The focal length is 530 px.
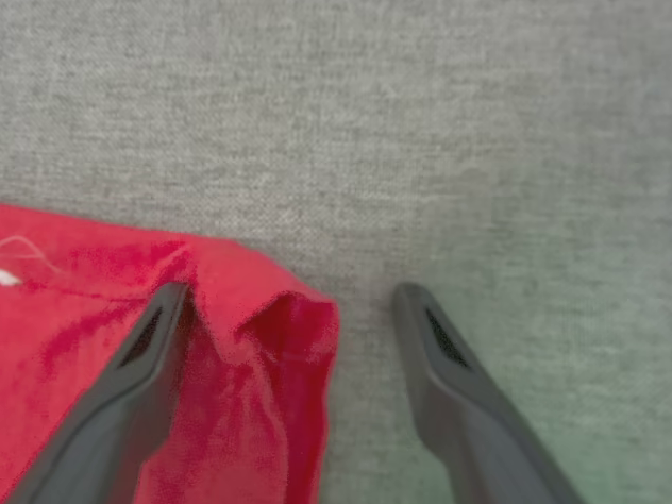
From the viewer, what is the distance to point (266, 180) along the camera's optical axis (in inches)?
4.09

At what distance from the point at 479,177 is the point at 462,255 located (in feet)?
0.050

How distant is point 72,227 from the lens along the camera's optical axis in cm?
10.4

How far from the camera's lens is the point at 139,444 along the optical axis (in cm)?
7.5

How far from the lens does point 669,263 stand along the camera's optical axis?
0.097m

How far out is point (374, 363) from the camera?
0.317 ft

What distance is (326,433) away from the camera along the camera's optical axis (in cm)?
9.4

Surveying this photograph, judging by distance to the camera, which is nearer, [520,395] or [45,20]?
[520,395]

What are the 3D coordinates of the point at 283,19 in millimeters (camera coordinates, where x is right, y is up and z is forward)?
(-11, 49, 110)

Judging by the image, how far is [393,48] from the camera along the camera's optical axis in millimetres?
107

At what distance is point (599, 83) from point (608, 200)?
0.023 meters

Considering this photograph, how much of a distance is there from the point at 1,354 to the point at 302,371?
62mm

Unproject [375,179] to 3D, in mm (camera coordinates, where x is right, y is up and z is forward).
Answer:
(8, 14, 102)

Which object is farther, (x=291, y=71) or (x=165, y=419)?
(x=291, y=71)

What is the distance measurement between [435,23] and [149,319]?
0.080 metres

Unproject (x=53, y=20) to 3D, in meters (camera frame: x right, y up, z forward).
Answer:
(-0.065, 0.053, 0.115)

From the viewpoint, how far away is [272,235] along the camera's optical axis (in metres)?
0.102

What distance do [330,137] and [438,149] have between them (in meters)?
0.021

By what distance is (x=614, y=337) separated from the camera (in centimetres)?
9.5
